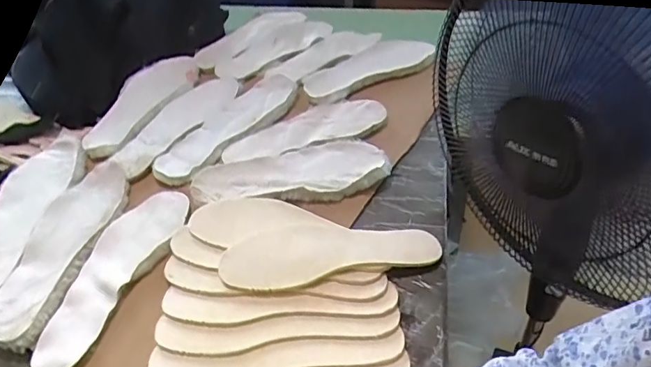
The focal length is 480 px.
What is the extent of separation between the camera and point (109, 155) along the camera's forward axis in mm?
756

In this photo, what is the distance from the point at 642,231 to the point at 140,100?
2.473 ft

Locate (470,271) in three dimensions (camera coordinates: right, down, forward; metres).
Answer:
(0.355, 0.215, 1.188)

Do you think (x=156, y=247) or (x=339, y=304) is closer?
(x=339, y=304)

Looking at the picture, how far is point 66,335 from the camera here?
1.845ft

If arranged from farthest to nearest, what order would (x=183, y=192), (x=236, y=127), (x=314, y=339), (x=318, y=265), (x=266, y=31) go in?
(x=266, y=31) → (x=236, y=127) → (x=183, y=192) → (x=318, y=265) → (x=314, y=339)

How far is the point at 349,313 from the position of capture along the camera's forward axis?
557 mm

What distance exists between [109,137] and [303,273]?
420 mm

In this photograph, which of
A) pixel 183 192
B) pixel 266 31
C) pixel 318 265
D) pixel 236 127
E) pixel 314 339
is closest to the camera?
pixel 314 339

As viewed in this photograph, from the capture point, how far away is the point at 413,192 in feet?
2.30

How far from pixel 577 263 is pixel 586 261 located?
0.02m

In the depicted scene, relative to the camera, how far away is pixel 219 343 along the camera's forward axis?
1.760 feet

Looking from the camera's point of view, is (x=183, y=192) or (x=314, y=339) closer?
(x=314, y=339)

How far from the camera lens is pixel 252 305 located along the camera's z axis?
56.5 centimetres

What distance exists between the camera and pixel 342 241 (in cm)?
62.6

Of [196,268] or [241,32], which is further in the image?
[241,32]

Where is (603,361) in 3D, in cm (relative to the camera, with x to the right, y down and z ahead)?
(16.2, 10.3, 28.1)

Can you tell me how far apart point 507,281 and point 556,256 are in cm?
61.4

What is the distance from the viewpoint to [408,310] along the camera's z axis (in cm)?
57.9

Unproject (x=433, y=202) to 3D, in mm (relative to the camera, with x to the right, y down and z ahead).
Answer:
(152, 27, 684)

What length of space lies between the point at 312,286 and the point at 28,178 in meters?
0.47

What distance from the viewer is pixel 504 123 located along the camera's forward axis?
48.8 centimetres

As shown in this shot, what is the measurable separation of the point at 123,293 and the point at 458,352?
30.68 inches
